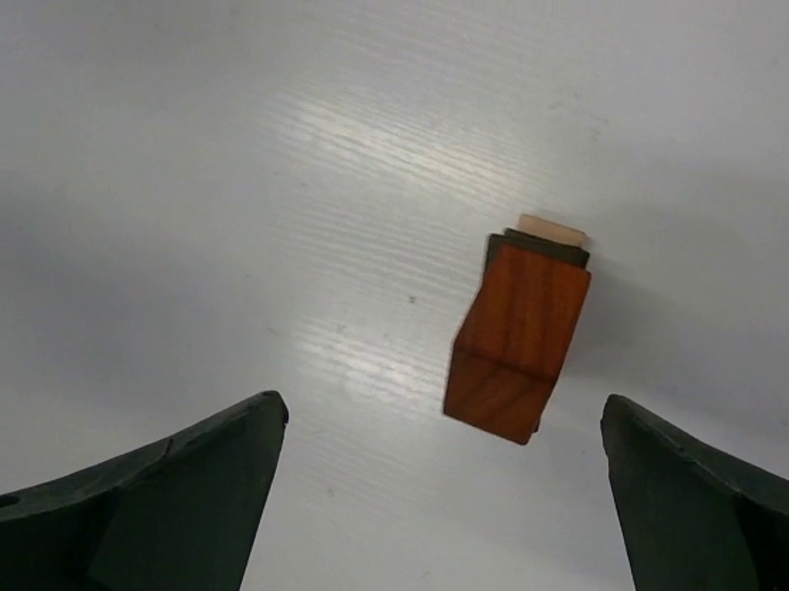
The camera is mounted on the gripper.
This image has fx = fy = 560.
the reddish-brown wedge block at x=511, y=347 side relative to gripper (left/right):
right
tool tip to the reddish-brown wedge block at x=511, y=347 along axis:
2.4 centimetres
